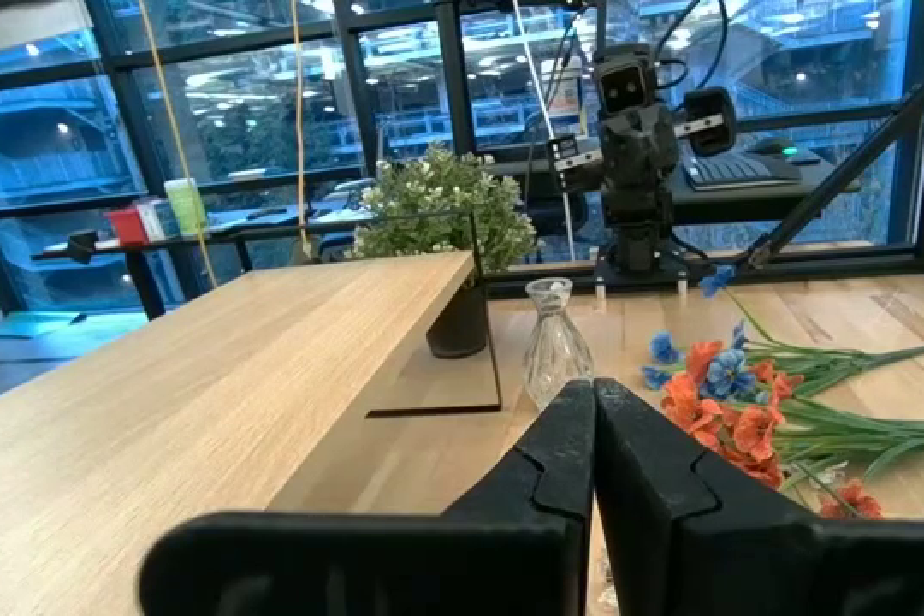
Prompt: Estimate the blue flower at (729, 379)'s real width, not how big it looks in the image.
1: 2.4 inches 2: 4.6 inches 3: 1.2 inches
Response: 3

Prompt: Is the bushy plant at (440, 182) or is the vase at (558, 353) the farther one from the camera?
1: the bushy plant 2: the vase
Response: 1

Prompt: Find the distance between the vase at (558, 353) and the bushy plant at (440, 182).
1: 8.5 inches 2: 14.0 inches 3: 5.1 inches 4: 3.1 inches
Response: 1

